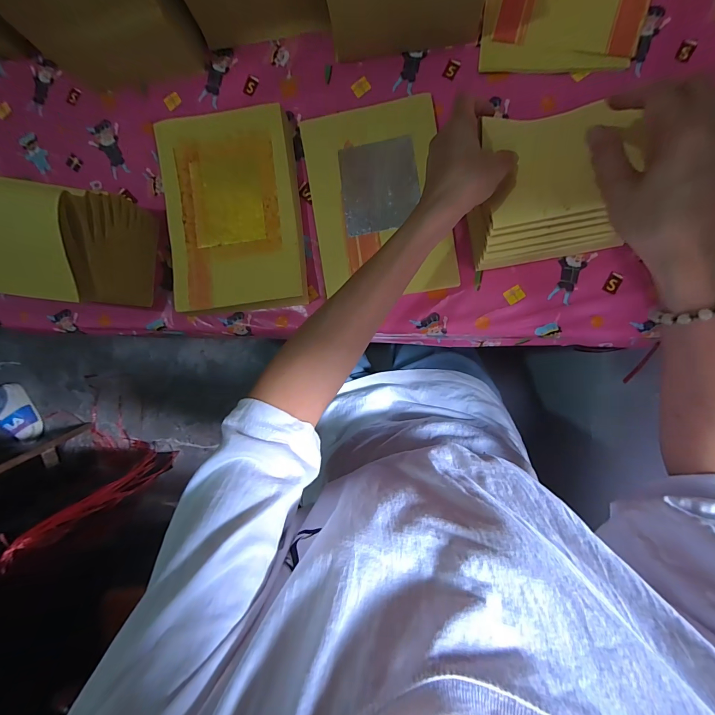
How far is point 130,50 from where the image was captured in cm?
40.2

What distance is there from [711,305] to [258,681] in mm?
361

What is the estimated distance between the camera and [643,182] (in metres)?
0.242

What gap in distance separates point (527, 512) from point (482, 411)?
270 millimetres

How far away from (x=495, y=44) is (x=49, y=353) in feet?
5.135

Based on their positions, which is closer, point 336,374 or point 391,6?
point 336,374

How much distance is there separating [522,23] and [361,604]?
0.584 m

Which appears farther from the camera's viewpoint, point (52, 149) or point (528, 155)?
point (52, 149)

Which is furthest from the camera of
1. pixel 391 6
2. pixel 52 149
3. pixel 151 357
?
pixel 151 357

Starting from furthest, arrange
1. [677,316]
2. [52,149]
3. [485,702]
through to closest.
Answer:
[52,149] → [677,316] → [485,702]

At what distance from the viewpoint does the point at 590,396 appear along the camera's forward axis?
0.654 m

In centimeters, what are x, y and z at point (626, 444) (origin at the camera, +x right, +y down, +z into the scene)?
(43.8, 14.2, 55.0)

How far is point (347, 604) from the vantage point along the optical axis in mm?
190

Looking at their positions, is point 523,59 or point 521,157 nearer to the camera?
point 521,157

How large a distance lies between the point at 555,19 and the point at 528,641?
0.583 meters

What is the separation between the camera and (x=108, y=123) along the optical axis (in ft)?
1.494

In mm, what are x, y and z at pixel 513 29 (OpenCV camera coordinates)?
(179, -375, 390)

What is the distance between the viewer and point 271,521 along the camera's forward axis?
0.229 m

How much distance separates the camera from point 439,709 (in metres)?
0.140

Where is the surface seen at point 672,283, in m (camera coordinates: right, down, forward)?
(0.225, -0.053, 0.241)

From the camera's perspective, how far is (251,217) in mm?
417

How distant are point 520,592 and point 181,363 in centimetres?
129.9

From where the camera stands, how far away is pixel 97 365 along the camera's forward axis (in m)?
1.280
